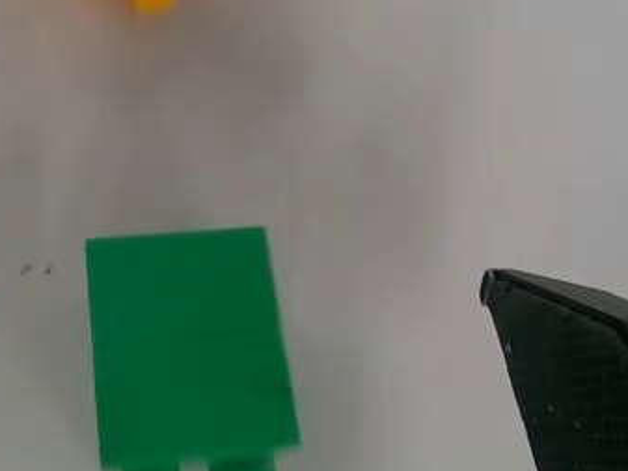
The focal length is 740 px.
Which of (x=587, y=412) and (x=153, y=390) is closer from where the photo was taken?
(x=587, y=412)

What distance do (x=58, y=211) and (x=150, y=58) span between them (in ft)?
0.150

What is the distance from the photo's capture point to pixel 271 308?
0.124 metres

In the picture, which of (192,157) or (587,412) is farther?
(192,157)

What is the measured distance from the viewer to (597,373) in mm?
83

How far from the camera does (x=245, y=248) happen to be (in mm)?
128

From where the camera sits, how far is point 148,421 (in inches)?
4.44

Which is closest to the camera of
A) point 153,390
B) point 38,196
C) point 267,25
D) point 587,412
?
point 587,412

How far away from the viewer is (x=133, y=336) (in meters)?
0.117

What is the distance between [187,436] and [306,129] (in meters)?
0.090

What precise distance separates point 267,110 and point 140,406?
8.9 cm

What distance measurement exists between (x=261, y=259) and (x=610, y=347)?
0.203 ft

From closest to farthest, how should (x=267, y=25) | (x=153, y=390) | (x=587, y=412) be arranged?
(x=587, y=412) → (x=153, y=390) → (x=267, y=25)

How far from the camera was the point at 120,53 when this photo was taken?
17.4 centimetres

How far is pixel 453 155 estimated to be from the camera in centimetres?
18.8

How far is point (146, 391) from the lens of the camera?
0.375 feet

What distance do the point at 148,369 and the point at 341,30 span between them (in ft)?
0.371

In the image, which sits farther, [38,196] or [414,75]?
[414,75]

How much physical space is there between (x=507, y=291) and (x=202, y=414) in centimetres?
5.0

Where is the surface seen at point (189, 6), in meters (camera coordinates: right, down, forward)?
(-0.032, -0.058, 0.184)

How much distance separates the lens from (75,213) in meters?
0.157

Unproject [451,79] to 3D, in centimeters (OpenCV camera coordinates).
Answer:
(3.5, -4.0, 19.7)

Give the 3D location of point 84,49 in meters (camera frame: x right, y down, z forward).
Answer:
(-0.055, -0.045, 0.172)
